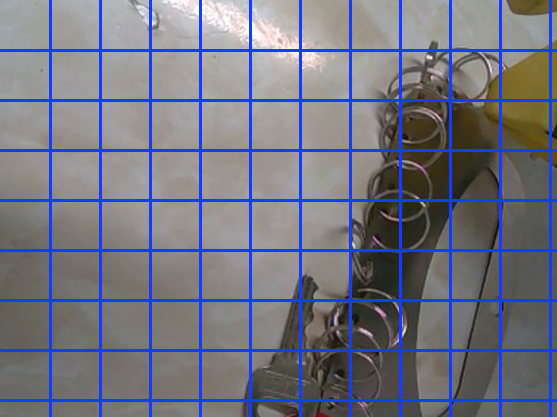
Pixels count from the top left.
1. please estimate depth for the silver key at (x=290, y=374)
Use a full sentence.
Relative to the camera, the silver key at (x=290, y=374) sits at a depth of 19.7 cm.
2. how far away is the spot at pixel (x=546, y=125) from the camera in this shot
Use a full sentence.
The spot at pixel (x=546, y=125) is at a depth of 20.2 cm.
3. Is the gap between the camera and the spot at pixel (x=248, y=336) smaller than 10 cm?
No.
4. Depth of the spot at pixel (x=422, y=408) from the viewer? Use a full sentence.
The distance between the camera and the spot at pixel (x=422, y=408) comes out to 23.1 cm.
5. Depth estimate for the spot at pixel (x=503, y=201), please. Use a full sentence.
From the lens, the spot at pixel (x=503, y=201) is about 25.7 cm away.
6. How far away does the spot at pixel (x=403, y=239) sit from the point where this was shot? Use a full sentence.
The spot at pixel (x=403, y=239) appears at a camera distance of 22.6 cm.
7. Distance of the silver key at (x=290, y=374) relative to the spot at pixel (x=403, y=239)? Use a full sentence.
The spot at pixel (x=403, y=239) and the silver key at (x=290, y=374) are 6.8 cm apart.
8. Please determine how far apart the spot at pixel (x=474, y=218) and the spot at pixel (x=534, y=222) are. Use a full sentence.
The vector from the spot at pixel (x=474, y=218) to the spot at pixel (x=534, y=222) has a length of 3.6 cm.
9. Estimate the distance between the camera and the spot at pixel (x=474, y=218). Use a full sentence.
From the lens, the spot at pixel (x=474, y=218) is about 24.8 cm away.
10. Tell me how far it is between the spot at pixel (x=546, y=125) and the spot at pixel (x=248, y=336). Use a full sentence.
In the real scene, the spot at pixel (x=546, y=125) and the spot at pixel (x=248, y=336) are separated by 12.0 cm, point to point.
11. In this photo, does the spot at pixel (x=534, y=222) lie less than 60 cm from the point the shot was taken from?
Yes.
